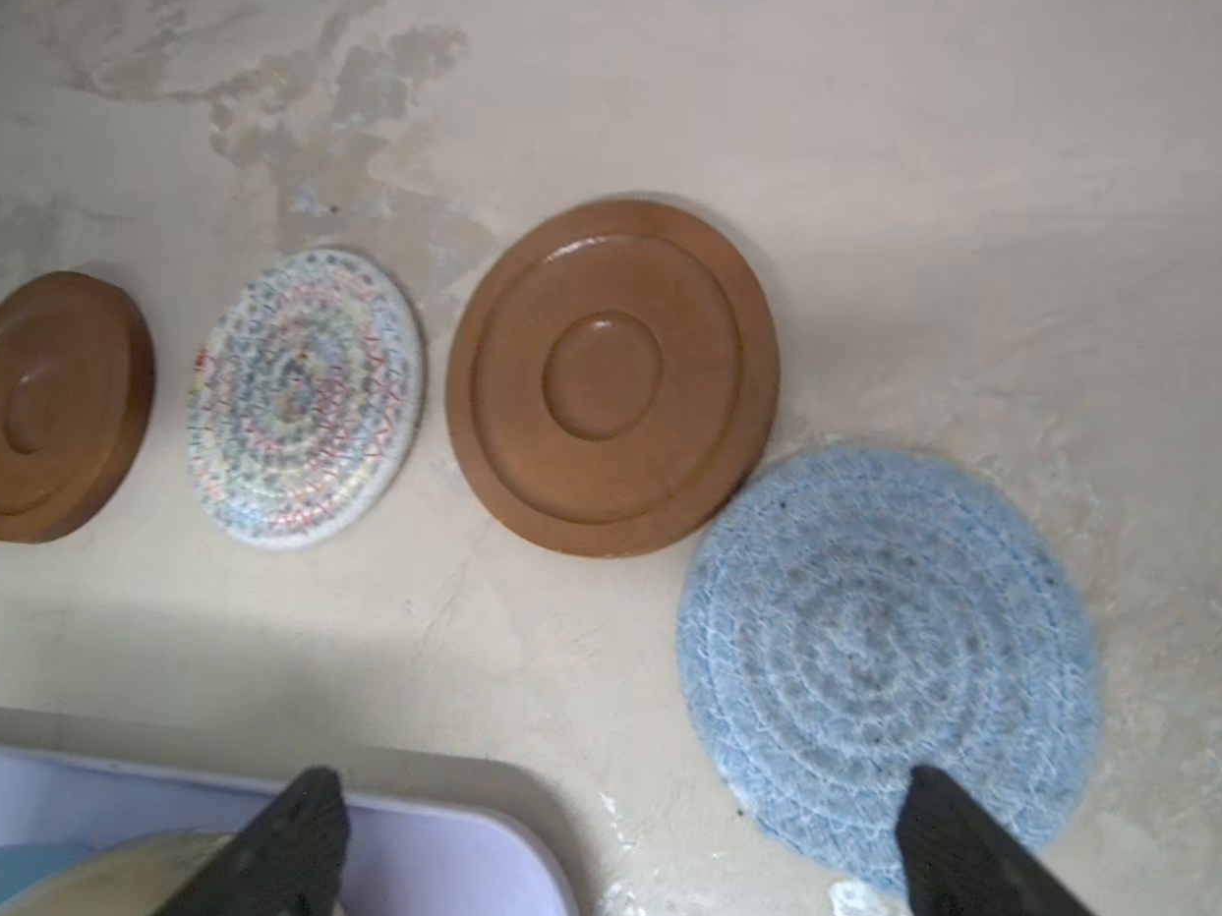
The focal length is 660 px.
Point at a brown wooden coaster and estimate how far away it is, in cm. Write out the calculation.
Pixel: (616, 336)
Opposite edges: (612, 200), (612, 555)
Size in the image = 555 − 200 = 355 px
True size ≈ 10.9 cm
Depth = focal length × true size / size in the image = 660 × 10.9 / 355 = 20.3 cm
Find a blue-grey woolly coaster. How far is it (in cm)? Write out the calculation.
Pixel: (885, 631)
Opposite edges: (693, 723), (1080, 601)
Size in the image = √((1080 − 693)² + (723 − 601)²) = 406 px
True size ≈ 10.7 cm
Depth = focal length × true size / size in the image = 660 × 10.7 / 406 = 17.4 cm
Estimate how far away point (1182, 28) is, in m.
0.193
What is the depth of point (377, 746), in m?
0.221
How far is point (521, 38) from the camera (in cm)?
26.0
